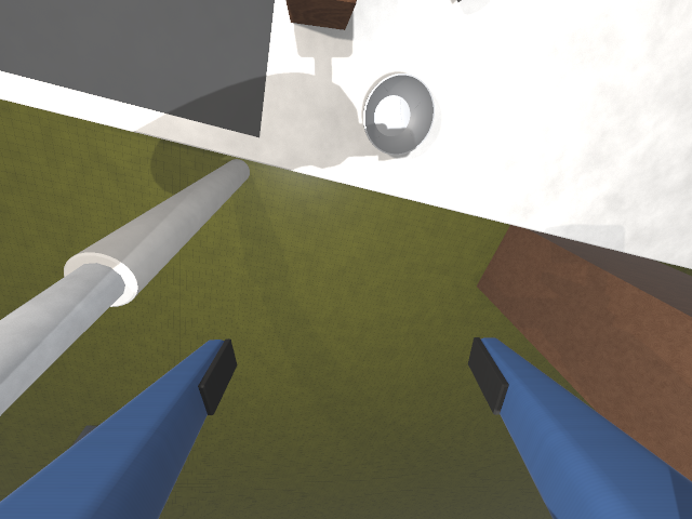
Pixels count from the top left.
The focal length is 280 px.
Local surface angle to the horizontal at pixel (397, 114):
0°
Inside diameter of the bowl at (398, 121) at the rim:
8.1 centimetres
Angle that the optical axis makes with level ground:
61°
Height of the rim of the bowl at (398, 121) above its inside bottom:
3.1 centimetres
